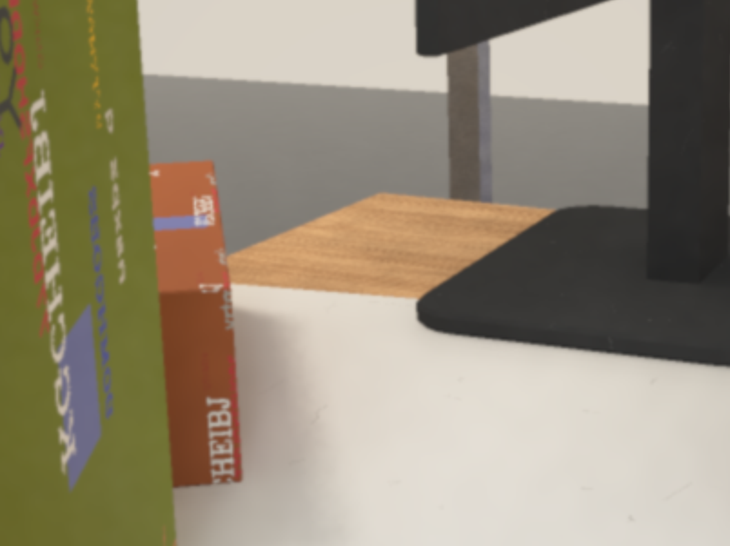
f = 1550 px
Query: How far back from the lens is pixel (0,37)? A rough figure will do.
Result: 26 cm, roughly.
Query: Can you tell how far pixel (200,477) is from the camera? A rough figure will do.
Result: The depth is 54 cm.
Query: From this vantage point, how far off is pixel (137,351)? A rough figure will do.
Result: Depth: 38 cm.
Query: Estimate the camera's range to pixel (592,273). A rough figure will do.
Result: Depth: 74 cm.
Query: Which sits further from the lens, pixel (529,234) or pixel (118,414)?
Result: Pixel (529,234) is further away.
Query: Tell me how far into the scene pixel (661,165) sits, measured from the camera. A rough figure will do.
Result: 71 cm.
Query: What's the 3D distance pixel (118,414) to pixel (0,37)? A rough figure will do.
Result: roughly 12 cm
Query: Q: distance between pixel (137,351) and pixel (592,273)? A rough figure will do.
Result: About 40 cm.
